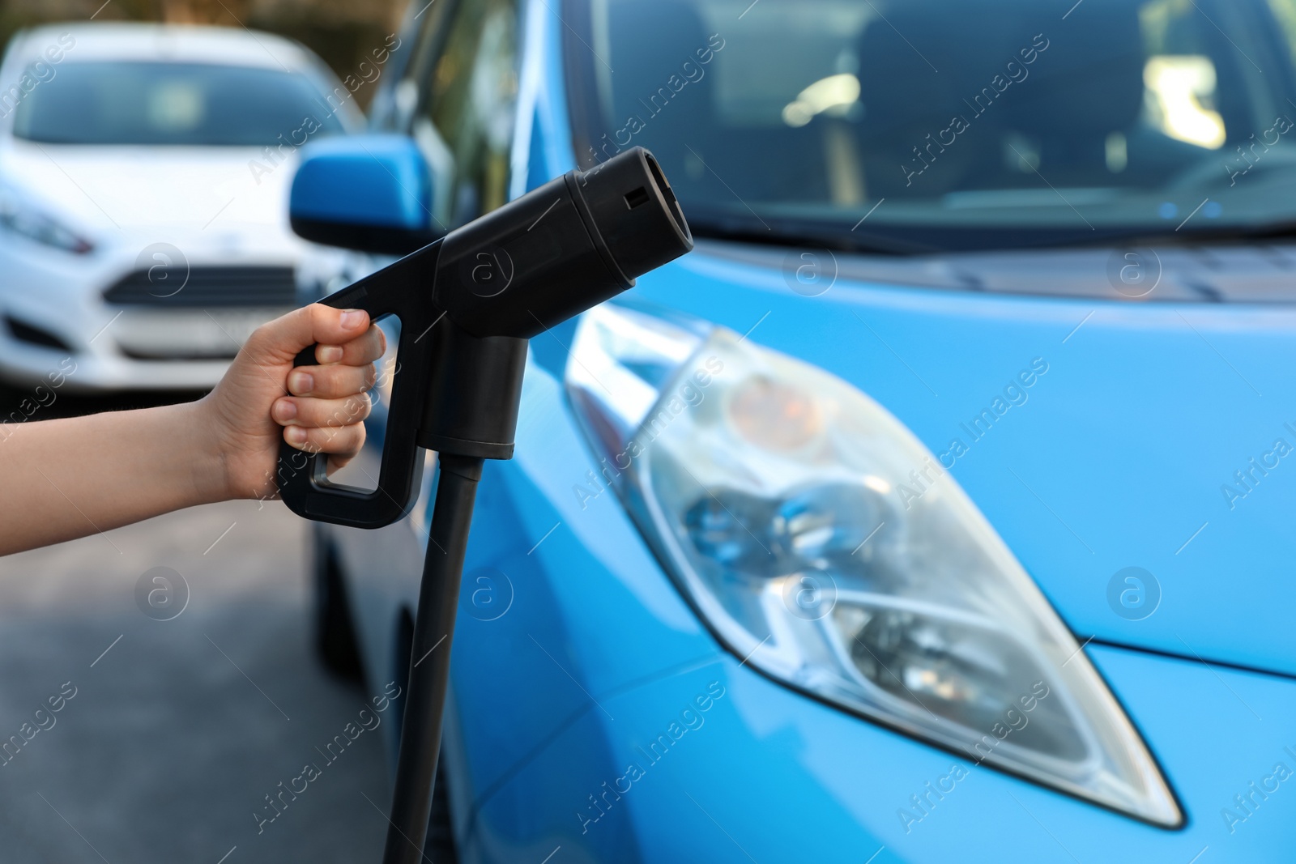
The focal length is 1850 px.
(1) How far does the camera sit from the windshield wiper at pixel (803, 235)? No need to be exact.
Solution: 7 feet.
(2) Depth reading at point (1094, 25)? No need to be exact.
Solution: 8 feet.
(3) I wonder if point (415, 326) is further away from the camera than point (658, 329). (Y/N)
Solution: N.
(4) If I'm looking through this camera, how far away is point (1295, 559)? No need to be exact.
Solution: 5 feet.
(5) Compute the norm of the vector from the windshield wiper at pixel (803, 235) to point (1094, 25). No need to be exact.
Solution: 2 feet.
